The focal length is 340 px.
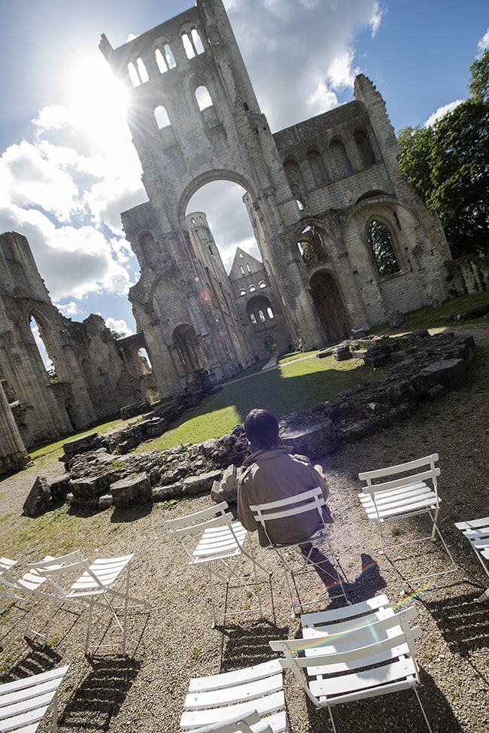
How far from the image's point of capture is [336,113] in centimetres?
2414

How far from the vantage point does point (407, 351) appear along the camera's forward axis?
10.2m

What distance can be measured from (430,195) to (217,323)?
16.9 meters

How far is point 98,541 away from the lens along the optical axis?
5.30 m

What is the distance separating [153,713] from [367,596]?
1.68 meters

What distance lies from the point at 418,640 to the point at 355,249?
23.4 metres

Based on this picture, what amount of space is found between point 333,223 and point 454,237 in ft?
28.7

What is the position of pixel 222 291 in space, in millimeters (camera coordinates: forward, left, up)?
(37531, 2441, 8234)

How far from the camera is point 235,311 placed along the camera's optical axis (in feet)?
138

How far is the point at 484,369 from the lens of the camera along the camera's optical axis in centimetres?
688

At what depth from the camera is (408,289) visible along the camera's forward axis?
22531 mm

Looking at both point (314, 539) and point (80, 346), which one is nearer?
point (314, 539)

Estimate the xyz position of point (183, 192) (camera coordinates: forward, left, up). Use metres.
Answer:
(24.00, 4.31, 12.25)

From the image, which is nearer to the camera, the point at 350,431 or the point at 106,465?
the point at 350,431

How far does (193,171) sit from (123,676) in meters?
26.7

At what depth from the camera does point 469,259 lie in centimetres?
1719

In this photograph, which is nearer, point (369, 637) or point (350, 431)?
point (369, 637)

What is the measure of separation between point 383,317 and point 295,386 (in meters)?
13.8

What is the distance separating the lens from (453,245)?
2398 cm

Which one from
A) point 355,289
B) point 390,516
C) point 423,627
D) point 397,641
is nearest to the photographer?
point 397,641

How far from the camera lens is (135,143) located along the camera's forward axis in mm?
24375

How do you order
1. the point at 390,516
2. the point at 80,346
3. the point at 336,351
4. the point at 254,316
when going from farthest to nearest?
the point at 254,316
the point at 80,346
the point at 336,351
the point at 390,516

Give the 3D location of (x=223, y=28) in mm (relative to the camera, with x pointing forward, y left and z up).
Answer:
(23312, 1414, 23106)
